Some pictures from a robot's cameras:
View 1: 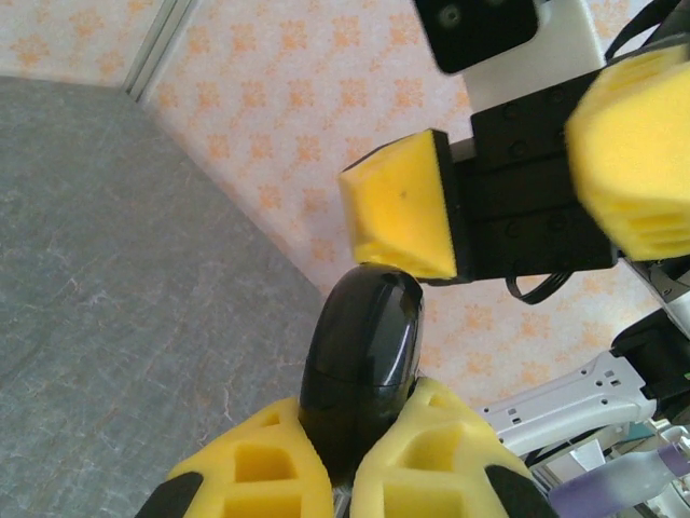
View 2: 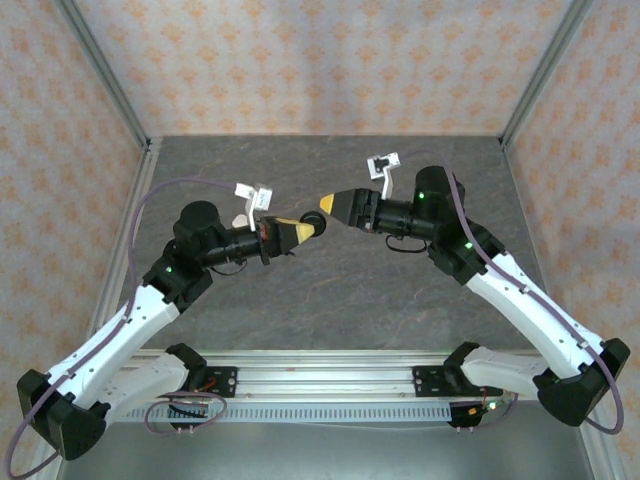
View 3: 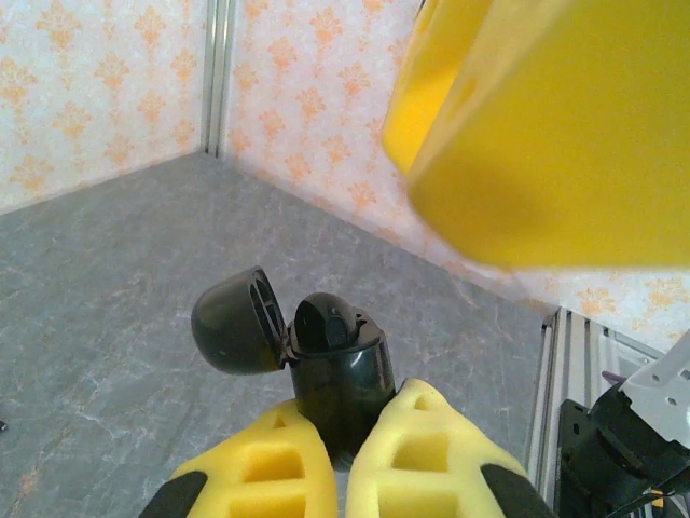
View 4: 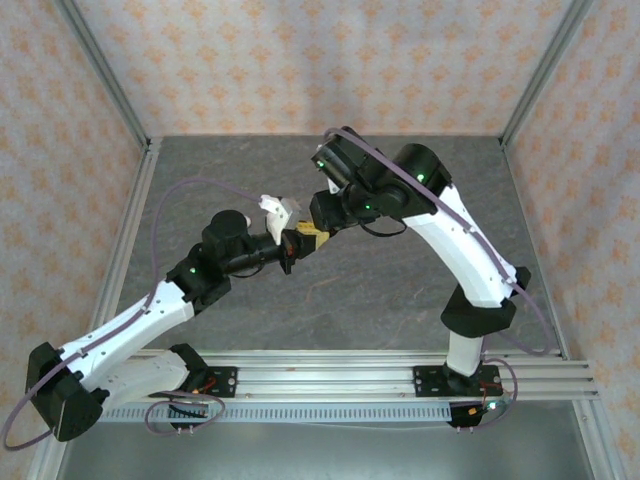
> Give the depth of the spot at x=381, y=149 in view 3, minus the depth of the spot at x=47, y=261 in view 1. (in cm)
28 centimeters
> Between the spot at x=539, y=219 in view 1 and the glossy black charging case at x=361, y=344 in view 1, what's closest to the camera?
the glossy black charging case at x=361, y=344 in view 1
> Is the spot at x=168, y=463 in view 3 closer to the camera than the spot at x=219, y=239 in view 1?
yes
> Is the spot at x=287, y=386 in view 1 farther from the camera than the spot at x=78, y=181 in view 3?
no
